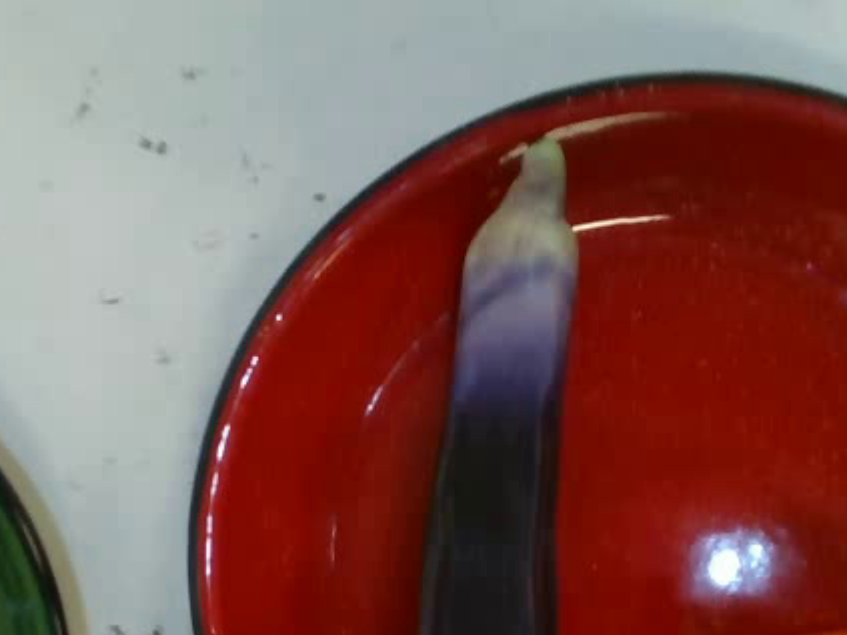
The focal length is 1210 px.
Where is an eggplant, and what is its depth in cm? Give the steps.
Pixel: (489, 601)
Endpoints: (432, 509), (554, 513)
Span in pixels = sqrt((554 - 432)^2 + (513 - 509)^2) = 122 px
Physical span ≈ 3.2 cm
Depth = focal length * physical span / span in pixels = 1210 * 3.2 / 122 = 31.7 cm
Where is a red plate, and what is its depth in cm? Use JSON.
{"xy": [319, 521], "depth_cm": 35.0}
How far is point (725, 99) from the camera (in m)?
0.306
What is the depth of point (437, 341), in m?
0.348
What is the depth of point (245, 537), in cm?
33.8
